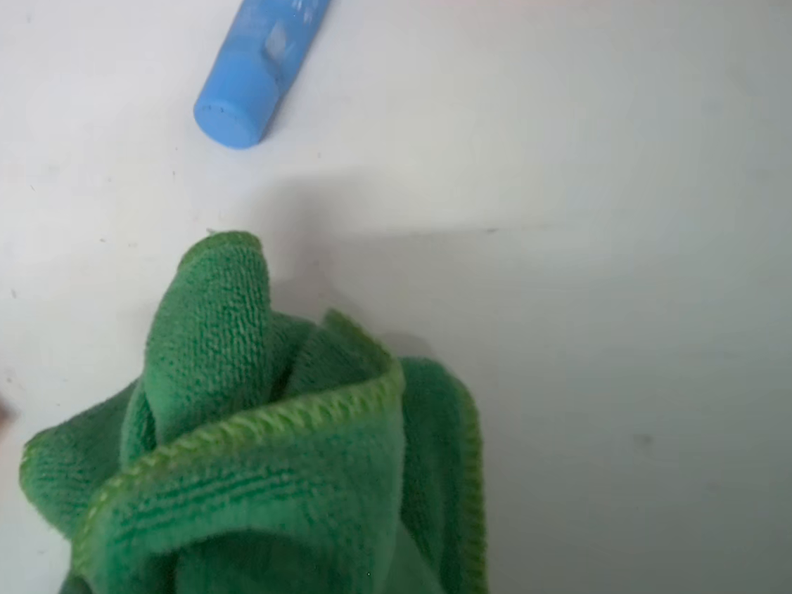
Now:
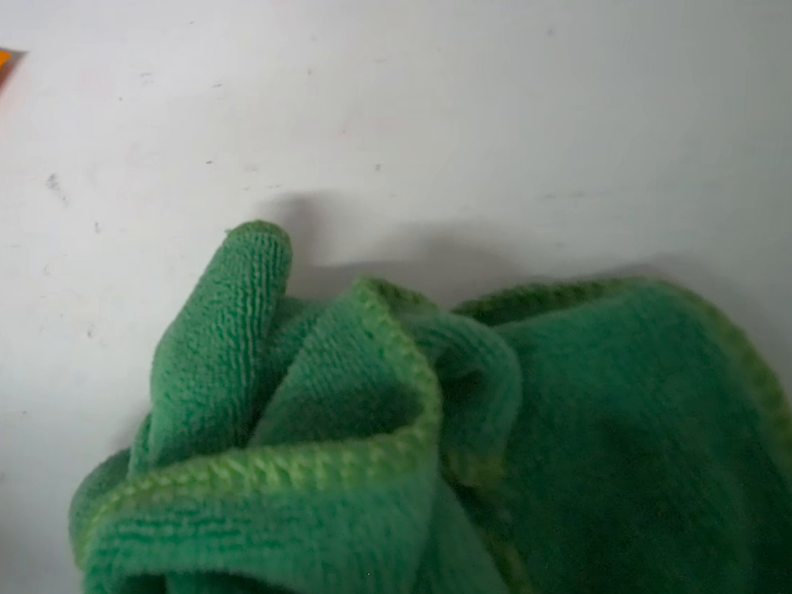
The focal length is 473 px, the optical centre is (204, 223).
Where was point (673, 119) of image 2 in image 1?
[369, 187]
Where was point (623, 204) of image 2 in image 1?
[347, 236]
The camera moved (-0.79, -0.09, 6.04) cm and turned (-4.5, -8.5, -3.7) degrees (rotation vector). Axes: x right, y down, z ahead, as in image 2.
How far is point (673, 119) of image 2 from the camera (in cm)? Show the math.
Match in image 1: (369, 187)
Lens distortion: small
Without the rotation = (369, 187) rotated by (4.5, 8.5, 3.7) degrees = (458, 160)
Disparity in x = 458 - 673 = -215 px
Pixels from centre = 458 - 204 = 254 px
Depth = (focal length * move right - pixels from centre * move ahead) / disparity = (473 * (-0.79) - 254 * 6.04) / (-215) = (-373.67 - 1534.16) / (-215) = -1907.83 / (-215) = 8.9 cm
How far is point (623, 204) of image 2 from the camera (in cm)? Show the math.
Match in image 1: (347, 236)
Lens distortion: small
Without the rotation = (347, 236) rotated by (4.5, 8.5, 3.7) degrees = (428, 211)
Disparity in x = 428 - 623 = -195 px
Pixels from centre = 428 - 204 = 224 px
Depth = (focal length * move right - pixels from centre * move ahead) / disparity = (473 * (-0.79) - 224 * 6.04) / (-195) = (-373.67 - 1352.96) / (-195) = -1726.63 / (-195) = 8.9 cm
